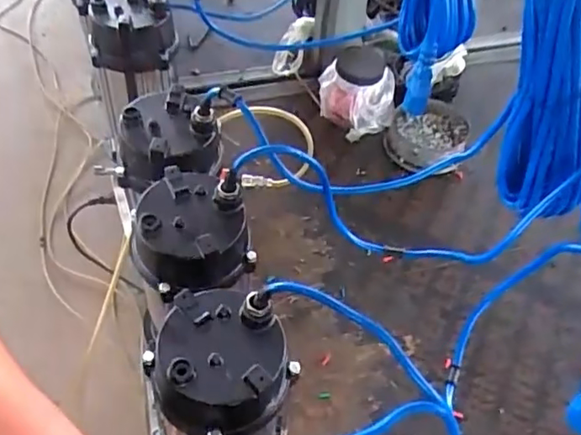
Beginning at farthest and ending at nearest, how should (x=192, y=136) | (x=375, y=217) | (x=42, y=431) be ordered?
(x=375, y=217), (x=192, y=136), (x=42, y=431)

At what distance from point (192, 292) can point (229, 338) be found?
0.173ft

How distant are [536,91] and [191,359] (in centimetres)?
37.3

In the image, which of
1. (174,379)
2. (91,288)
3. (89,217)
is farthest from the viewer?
(91,288)

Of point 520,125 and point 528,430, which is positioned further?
point 528,430

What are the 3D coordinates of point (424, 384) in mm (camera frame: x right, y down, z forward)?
(110, 137, 463)

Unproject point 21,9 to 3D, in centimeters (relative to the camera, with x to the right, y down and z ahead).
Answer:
(-112.5, -86.9, 237.9)

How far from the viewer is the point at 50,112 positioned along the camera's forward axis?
6.749 ft

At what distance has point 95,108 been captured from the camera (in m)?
2.063

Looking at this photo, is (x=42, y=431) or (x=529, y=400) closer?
(x=42, y=431)

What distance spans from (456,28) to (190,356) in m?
0.470

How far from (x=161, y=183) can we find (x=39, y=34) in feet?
6.814

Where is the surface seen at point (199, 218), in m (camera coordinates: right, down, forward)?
(-0.090, 0.001, 0.562)

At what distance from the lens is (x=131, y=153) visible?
0.634m

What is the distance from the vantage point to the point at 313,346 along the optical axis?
0.760m

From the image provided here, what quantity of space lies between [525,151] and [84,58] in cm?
206.0

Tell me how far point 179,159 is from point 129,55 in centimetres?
25.1

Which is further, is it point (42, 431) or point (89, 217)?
point (89, 217)

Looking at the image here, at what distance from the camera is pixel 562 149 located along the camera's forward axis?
0.512 meters

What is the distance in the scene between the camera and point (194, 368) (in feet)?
1.524

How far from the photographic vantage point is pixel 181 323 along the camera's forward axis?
49.2cm

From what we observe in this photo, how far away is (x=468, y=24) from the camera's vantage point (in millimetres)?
655

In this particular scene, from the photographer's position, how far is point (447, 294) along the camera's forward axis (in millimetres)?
831
